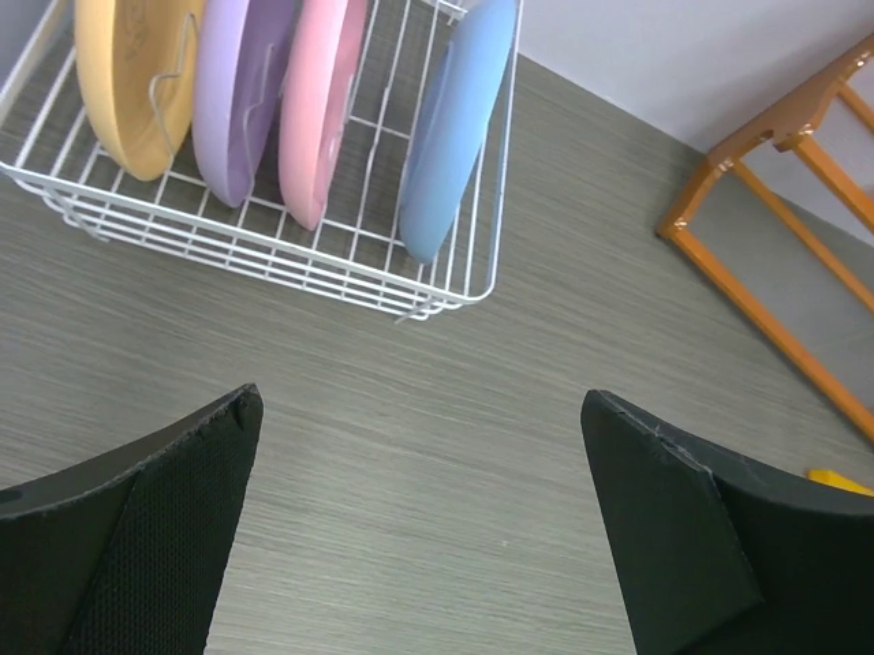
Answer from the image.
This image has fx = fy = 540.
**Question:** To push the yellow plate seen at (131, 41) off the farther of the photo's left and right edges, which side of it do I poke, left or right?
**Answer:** left

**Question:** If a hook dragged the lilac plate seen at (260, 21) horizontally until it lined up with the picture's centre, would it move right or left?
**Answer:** right

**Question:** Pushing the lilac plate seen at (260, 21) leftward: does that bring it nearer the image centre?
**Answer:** no

